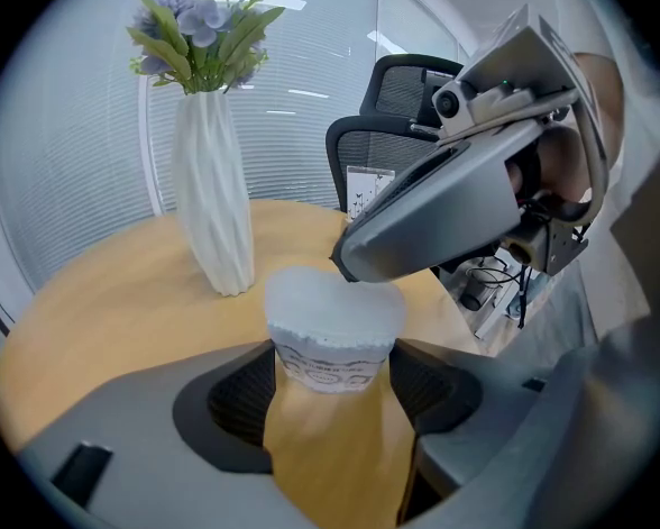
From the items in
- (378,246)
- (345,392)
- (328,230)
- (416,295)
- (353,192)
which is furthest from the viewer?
(328,230)

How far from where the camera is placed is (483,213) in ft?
0.140

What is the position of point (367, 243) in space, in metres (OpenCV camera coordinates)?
(0.014, -0.008, 0.061)

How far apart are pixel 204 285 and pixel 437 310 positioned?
0.989 ft

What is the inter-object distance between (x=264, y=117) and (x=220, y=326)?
812 mm

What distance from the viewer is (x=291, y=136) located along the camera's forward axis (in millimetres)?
657

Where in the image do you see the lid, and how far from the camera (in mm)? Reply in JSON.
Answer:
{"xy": [335, 303], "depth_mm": 81}

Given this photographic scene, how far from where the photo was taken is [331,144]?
39.8 cm

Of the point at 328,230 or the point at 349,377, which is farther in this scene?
the point at 328,230

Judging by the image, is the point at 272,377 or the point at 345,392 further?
the point at 345,392

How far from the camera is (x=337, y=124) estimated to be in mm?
356

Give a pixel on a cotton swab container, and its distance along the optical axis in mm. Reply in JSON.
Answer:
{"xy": [330, 366], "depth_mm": 77}

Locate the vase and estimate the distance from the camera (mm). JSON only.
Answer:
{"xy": [216, 183], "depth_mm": 118}

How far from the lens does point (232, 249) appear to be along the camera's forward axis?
157 mm

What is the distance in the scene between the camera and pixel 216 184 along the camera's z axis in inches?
4.68

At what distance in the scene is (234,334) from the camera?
0.148 metres

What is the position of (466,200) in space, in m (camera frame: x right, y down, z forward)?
(0.044, -0.020, 0.043)

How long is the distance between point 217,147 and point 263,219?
330 millimetres

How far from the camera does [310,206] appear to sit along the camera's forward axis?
0.547m
